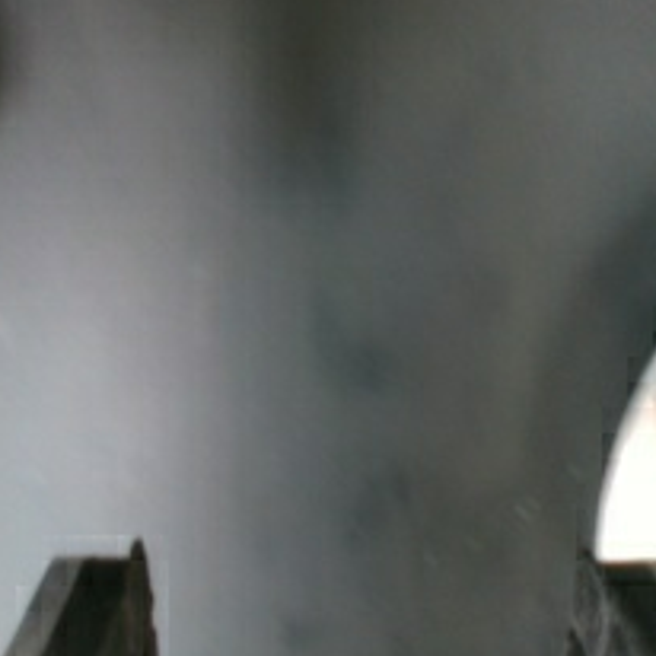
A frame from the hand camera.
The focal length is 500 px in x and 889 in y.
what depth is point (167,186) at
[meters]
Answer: I'd estimate 0.121 m.
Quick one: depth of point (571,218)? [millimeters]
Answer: 126 mm, roughly.
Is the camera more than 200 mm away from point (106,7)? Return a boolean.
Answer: false
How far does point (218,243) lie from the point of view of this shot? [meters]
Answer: It's 0.124 m away.
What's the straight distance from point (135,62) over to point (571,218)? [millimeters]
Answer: I get 107 mm.
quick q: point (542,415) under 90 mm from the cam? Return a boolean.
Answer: false
